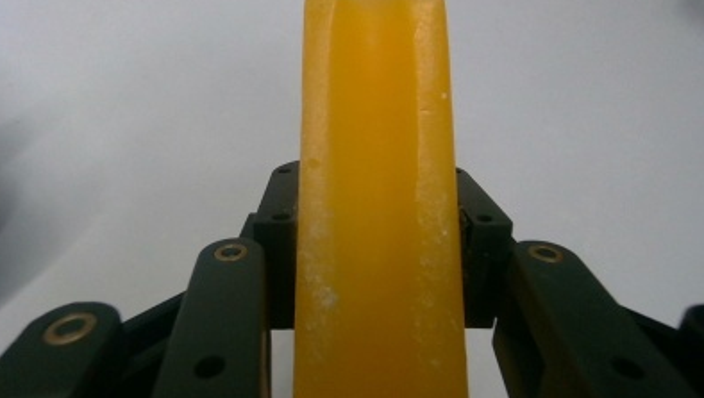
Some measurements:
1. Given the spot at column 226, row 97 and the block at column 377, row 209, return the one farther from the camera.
the spot at column 226, row 97
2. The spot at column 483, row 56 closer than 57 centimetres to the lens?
yep
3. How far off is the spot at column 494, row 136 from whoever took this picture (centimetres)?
About 22.1 centimetres.
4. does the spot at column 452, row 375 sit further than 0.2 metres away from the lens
nope
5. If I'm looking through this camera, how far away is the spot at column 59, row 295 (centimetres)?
About 16.8 centimetres from the camera.
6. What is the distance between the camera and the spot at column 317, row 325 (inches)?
2.8 inches.
